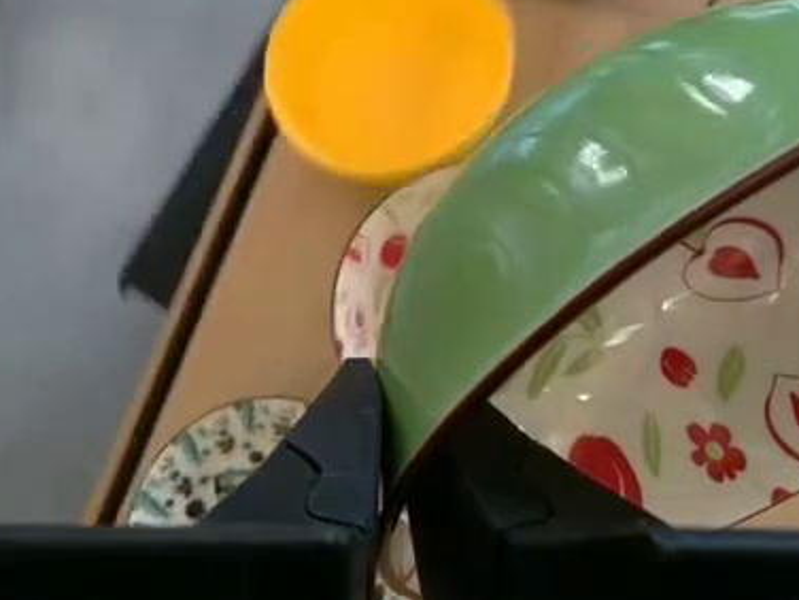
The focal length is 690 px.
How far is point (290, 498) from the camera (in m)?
0.062
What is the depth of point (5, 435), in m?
1.397
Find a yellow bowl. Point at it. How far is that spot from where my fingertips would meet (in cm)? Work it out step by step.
Where the fingertips would meet: at (391, 391), depth ≈ 11.0 cm
Yellow bowl: at (389, 58), depth ≈ 35.4 cm
Forward = object depth - fingertip depth = 35.4 - 11.0 = 24.4 cm
Right of the fingertips ≈ 2.2 cm
Down from the fingertips ≈ -12.8 cm
Distance = sqrt(forward^2 + right^2 + down^2) = sqrt(24.4^2 + 2.2^2 + (-12.8)^2) = 27.6 cm
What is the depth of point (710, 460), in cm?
14.6
